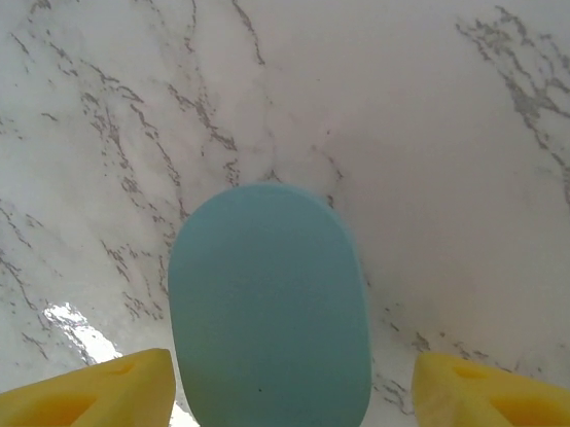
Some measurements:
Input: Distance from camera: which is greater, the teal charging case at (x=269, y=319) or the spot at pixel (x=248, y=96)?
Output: I think the spot at pixel (x=248, y=96).
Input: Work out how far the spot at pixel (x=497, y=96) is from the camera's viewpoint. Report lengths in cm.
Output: 9.5 cm from the camera.
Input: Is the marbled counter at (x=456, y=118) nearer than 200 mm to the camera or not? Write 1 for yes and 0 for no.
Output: 1
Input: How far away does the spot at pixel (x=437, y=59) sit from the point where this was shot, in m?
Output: It's roughly 0.096 m from the lens.
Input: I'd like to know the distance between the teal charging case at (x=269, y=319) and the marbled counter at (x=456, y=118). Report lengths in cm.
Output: It's about 6.4 cm.
